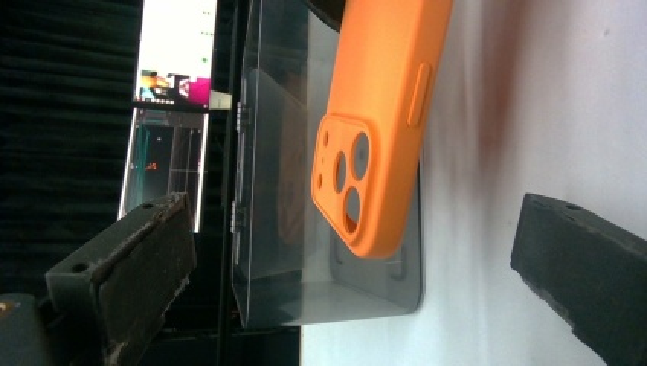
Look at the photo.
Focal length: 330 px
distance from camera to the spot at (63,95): 161.6cm
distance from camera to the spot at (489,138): 15.3cm
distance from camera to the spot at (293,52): 18.1cm
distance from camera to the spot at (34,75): 159.4cm
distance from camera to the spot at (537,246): 8.2cm
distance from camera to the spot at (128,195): 139.1cm
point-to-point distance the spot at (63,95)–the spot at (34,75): 15.3cm
